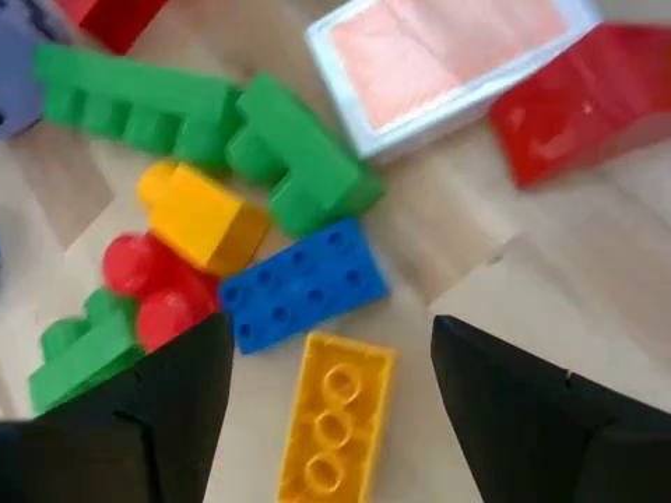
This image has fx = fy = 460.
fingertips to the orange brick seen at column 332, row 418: 3 in
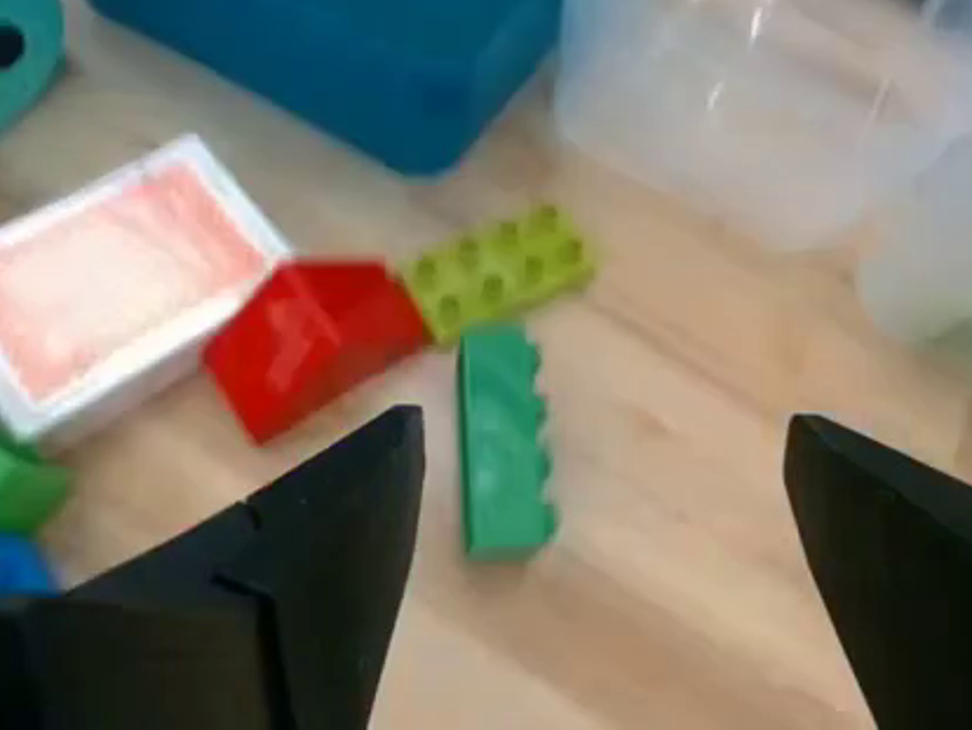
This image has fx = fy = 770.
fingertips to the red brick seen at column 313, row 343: 5 in
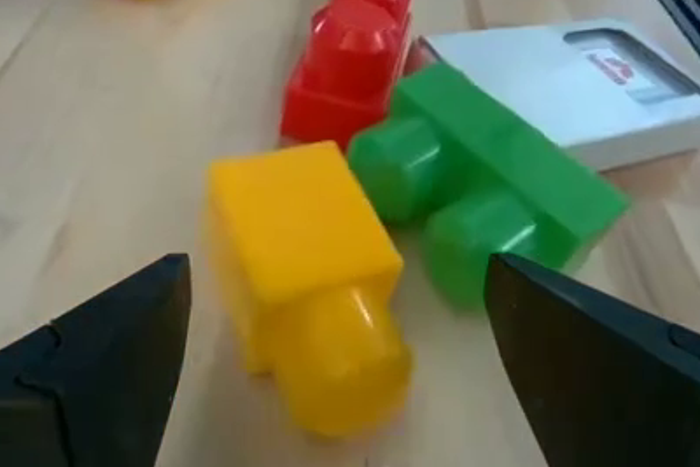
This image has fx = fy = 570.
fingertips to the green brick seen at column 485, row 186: 2 in
